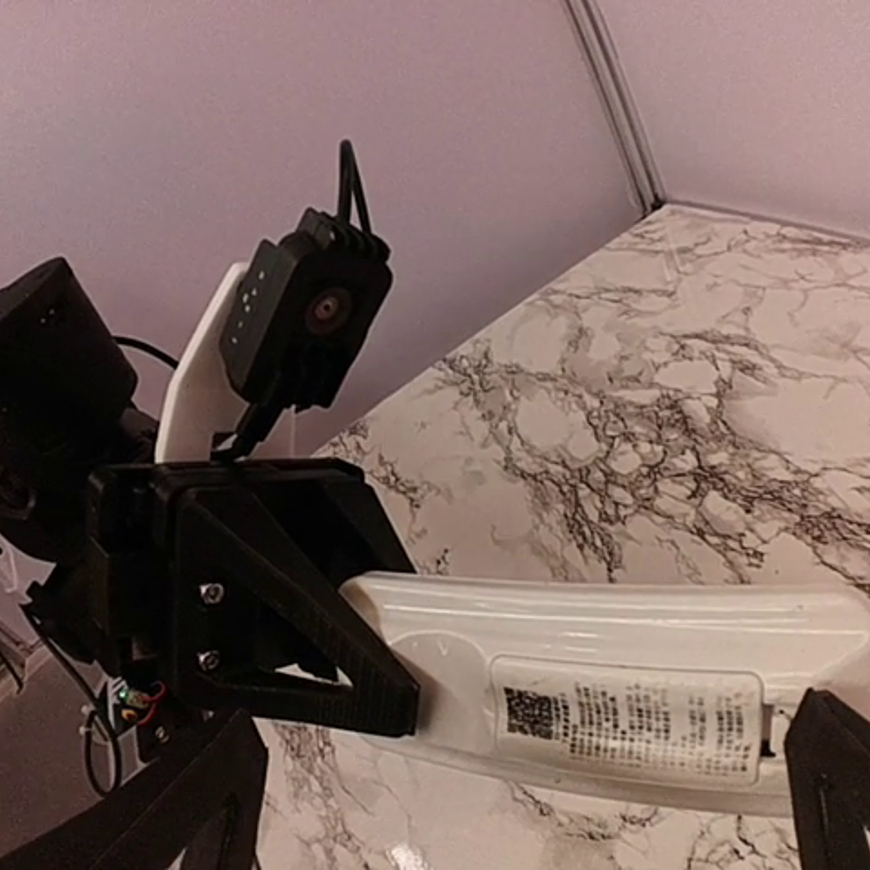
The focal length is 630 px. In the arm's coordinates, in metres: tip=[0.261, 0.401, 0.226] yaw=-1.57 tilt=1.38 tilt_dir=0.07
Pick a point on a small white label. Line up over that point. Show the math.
Small white label: pixel (620, 724)
Going straight down, the gripper lands at: (586, 797)
Gap right in the image ~ 0.012 m
Gap up in the image ~ 0.010 m
Image right, in the arm's axes = (cos(yaw), sin(yaw)) = (cos(-1.57), sin(-1.57)) = (0.001, -1.000)
Image up, in the arm's axes = (-sin(yaw), cos(yaw)) = (1.000, 0.001)
Move = gap right * image right + gap up * image up = 0.012 * (0.001, -1.000) + 0.010 * (1.000, 0.001) = (0.010, -0.012) m
New position = tip + move = (0.261, 0.401) + (0.010, -0.012) = (0.271, 0.389) m
Distance to move = sqrt(0.010**2 + (-0.012)**2) = 0.016 m
Lined up before the move (within 0.02 m)? 0.016 < 0.02, so yes
